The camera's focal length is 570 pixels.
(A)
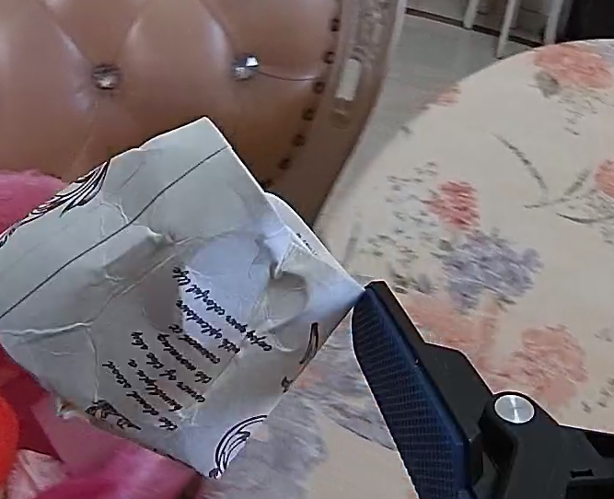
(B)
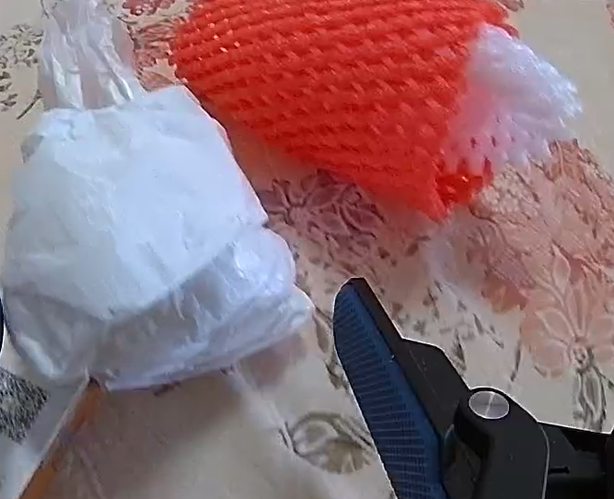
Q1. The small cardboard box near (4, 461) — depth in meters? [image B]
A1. 0.119 m.

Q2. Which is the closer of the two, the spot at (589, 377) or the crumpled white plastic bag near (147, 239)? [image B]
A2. The crumpled white plastic bag near (147, 239).

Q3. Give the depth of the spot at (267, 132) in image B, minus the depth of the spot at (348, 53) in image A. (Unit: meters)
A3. -0.309 m.

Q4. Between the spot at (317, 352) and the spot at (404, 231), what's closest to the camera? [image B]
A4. The spot at (317, 352).

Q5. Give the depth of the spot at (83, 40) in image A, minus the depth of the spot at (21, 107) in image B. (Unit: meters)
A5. 0.208 m.

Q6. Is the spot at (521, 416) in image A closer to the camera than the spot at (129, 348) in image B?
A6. Yes.

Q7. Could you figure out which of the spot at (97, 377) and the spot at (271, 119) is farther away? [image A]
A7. The spot at (271, 119).

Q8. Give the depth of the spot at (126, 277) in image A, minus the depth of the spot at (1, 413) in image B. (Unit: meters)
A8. -0.026 m.

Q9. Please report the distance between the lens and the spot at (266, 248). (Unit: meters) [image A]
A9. 0.106 m.

